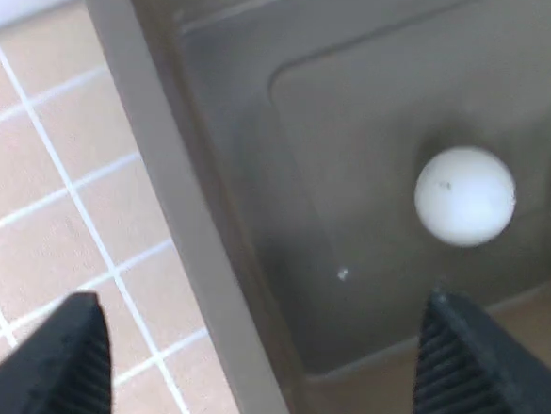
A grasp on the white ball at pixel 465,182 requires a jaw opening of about 4.0 centimetres.
